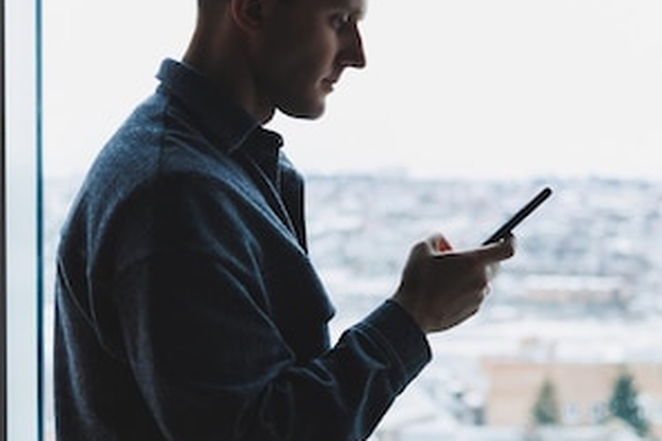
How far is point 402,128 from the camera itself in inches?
67.1

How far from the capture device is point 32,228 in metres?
1.70

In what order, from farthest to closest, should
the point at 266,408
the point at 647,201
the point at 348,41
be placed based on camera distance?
the point at 647,201, the point at 348,41, the point at 266,408

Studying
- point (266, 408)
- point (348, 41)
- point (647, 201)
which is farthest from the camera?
point (647, 201)

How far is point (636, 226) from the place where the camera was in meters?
1.67

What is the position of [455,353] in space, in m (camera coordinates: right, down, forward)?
(0.18, 0.20, 1.70)

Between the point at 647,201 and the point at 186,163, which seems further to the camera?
the point at 647,201

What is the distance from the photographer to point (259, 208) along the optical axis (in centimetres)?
118

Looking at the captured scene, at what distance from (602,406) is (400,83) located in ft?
1.85

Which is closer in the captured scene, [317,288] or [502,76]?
[317,288]

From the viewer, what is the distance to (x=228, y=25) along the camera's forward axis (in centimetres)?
125

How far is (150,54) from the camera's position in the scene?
174 cm

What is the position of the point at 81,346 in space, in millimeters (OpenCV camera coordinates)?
(-246, 125, 1184)

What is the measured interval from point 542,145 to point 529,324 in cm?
26

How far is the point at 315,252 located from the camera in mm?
1715

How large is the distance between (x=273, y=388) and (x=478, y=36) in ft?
2.61

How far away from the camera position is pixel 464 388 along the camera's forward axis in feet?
5.59

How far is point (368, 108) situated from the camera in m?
1.70

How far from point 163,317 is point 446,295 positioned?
31 centimetres

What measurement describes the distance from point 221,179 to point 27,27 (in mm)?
654

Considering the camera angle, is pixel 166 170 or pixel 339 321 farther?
pixel 339 321

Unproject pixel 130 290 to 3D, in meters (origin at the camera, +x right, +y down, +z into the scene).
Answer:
(-0.18, 0.06, 1.09)

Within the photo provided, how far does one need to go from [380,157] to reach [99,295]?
0.67m
